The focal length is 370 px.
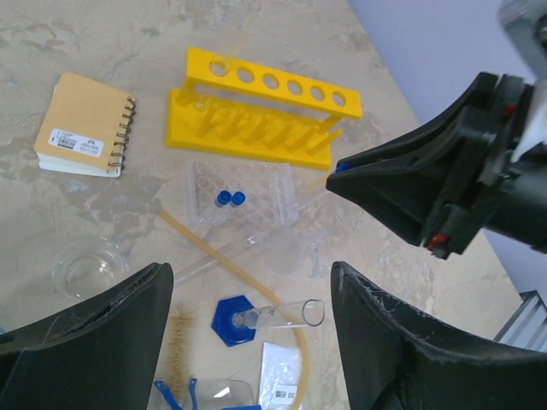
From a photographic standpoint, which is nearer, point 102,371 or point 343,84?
point 102,371

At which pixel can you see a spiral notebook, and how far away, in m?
(84, 125), 0.395 m

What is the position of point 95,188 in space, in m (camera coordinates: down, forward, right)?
(-0.018, 0.392, -0.192)

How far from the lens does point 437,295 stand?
565 millimetres

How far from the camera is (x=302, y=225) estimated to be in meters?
0.496

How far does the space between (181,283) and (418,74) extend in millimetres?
552

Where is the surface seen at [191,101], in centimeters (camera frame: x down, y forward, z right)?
(-12.8, 45.2, -10.1)

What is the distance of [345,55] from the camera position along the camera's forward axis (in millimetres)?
645

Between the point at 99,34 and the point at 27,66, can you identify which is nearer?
the point at 27,66

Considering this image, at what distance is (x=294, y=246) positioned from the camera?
479 millimetres

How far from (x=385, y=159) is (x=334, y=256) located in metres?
0.267

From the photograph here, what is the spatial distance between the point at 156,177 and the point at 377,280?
1.081ft

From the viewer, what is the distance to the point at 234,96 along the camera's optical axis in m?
0.505

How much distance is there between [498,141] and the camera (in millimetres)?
180

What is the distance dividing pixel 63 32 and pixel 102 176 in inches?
7.42

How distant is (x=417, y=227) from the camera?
245 mm

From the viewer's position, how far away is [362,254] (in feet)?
1.722

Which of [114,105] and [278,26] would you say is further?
[278,26]

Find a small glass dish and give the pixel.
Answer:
(87,266)

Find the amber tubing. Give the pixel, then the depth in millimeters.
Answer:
(214,254), 425 millimeters
